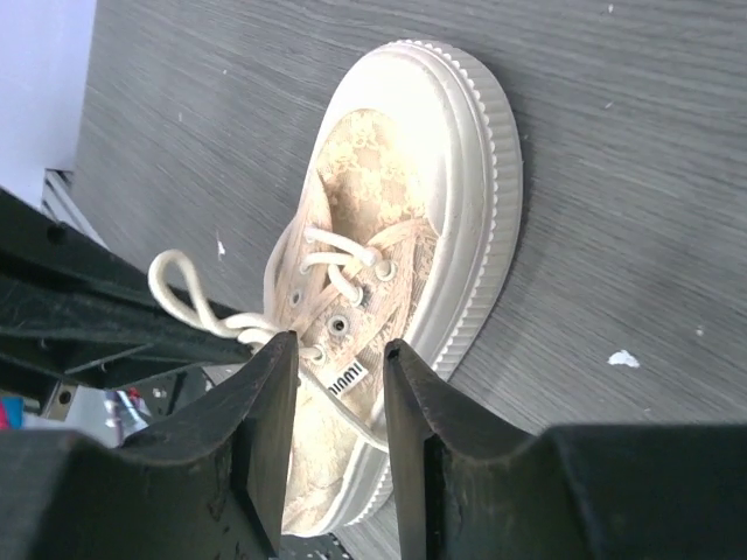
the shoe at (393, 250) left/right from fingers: right: 0.02 m
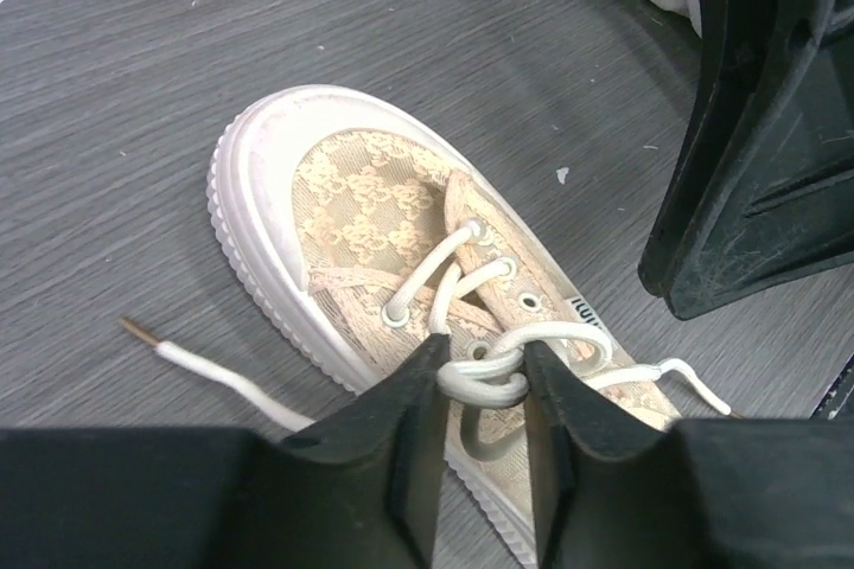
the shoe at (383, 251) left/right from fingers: left: 0.04 m
